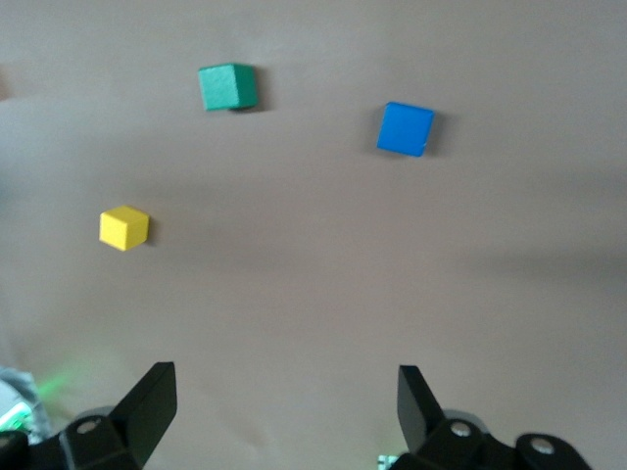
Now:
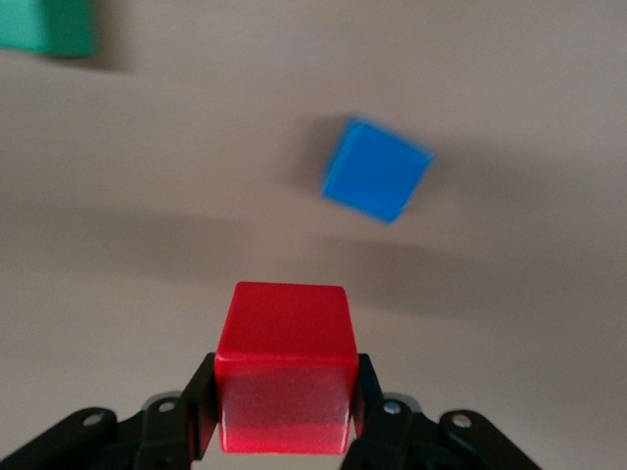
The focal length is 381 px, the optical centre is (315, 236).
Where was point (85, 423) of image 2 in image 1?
on the gripper
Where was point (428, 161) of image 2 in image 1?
[433, 114]
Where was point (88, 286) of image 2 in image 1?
[262, 235]
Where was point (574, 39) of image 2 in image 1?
[521, 22]
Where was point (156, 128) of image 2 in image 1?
[289, 135]
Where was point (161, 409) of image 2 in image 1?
on the gripper
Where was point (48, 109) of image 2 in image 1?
[238, 137]
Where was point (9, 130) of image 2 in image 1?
[221, 152]
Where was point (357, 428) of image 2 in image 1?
on the gripper
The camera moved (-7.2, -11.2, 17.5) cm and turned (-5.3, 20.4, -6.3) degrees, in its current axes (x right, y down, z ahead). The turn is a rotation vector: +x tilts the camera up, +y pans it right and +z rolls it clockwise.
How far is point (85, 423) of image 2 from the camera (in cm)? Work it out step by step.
Same point in image 1: it moves with the camera, so can't triangulate
Depth by eye ≈ 10.5 cm
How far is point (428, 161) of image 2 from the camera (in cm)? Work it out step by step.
Same point in image 1: (433, 114)
Lens distortion: small
With the camera's turn undone = (433, 114) rotated by (5.3, -20.4, 6.3) degrees = (310, 87)
Shift in x = 310 − 428 = -118 px
Pixels from centre = 310 − 315 = -5 px
Depth = (focal length × move right − pixels from centre × move ahead) ÷ shift = (381 × (-7.2) − (-5) × 17.5) ÷ (-118) = (-2743.2 − (-87.5)) ÷ (-118) = -2655.7 ÷ (-118) = 22.5 cm
